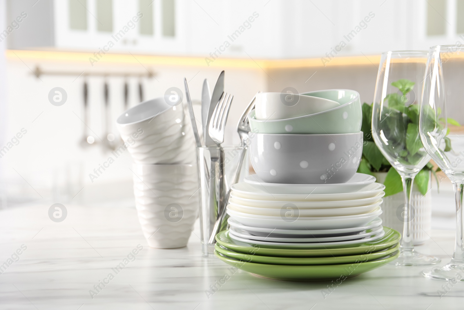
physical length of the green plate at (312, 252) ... 191 mm.
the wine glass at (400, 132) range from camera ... 899 mm.
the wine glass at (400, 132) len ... 256 mm.
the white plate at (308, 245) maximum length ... 166 mm.
